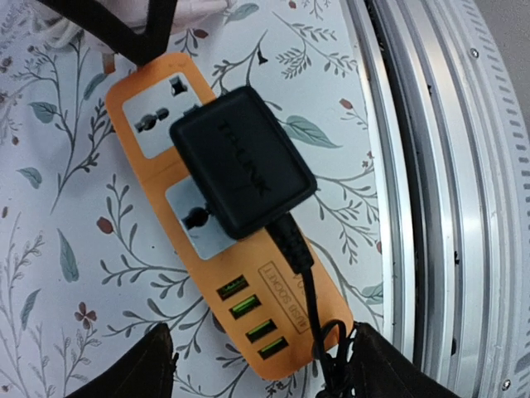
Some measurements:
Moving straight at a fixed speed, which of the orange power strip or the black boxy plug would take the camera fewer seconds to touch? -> The black boxy plug
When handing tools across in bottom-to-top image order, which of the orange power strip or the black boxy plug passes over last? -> The black boxy plug
